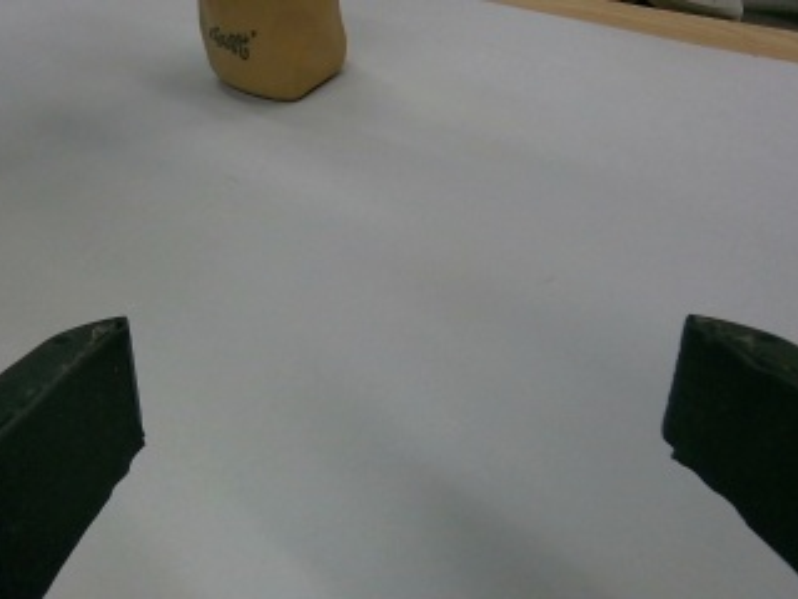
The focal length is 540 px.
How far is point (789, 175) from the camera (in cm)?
22.8
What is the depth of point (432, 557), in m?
0.139
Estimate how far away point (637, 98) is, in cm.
28.1
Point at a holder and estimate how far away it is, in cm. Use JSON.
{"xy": [275, 46], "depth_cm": 28.4}
